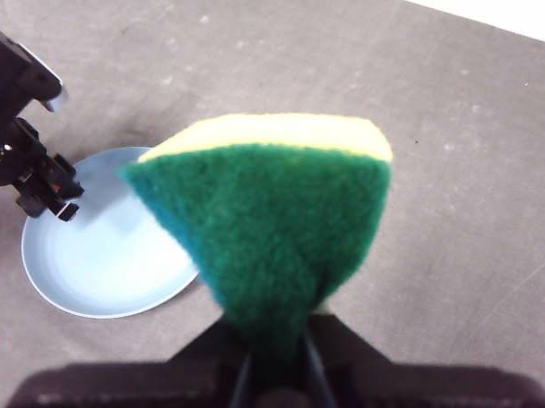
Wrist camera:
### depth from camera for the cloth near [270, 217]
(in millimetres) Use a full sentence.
Seen from the camera, the cloth near [270, 217] lies at a depth of 86 mm.

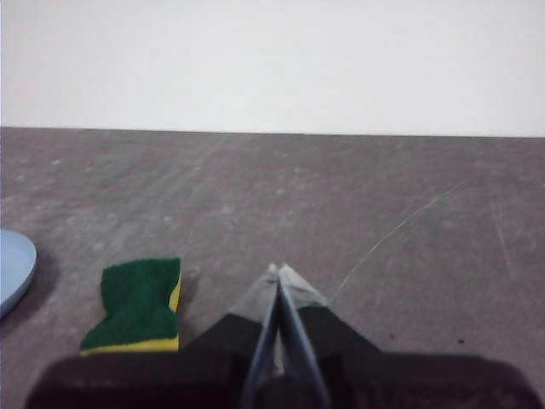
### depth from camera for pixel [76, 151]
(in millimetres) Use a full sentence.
Seen from the camera, pixel [76, 151] lies at a depth of 735 mm.

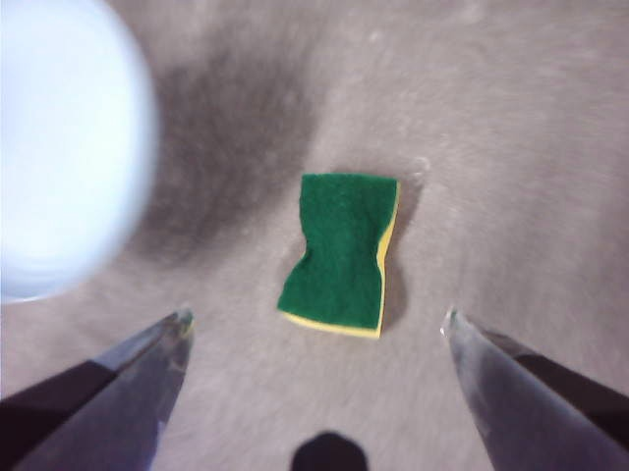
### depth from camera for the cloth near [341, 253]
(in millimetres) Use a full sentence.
Seen from the camera, the cloth near [341, 253] lies at a depth of 282 mm.

